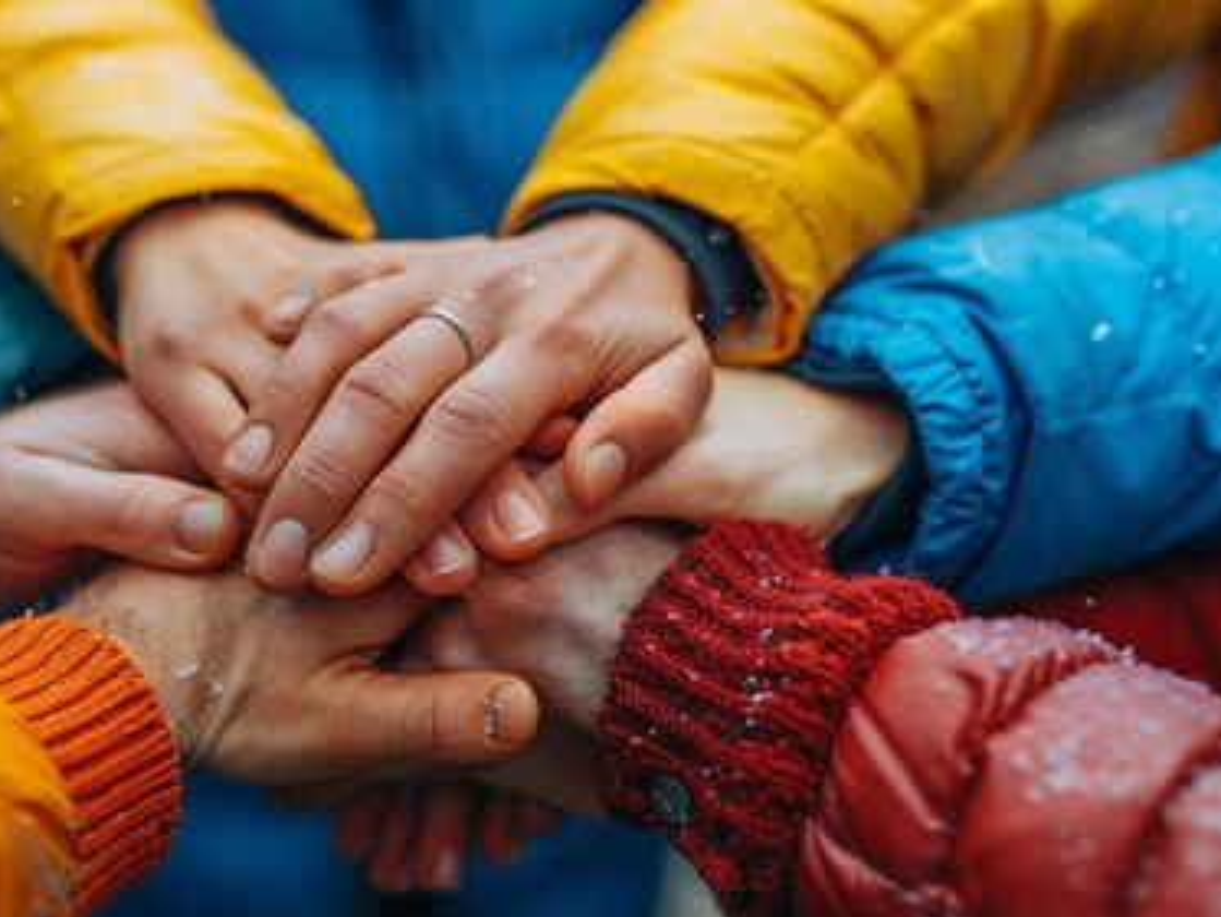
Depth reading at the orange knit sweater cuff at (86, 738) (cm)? Measured from the camera, the orange knit sweater cuff at (86, 738) is 61 cm away.
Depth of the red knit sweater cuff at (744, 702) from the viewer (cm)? The distance between the lens and the red knit sweater cuff at (744, 702) is 63 cm.
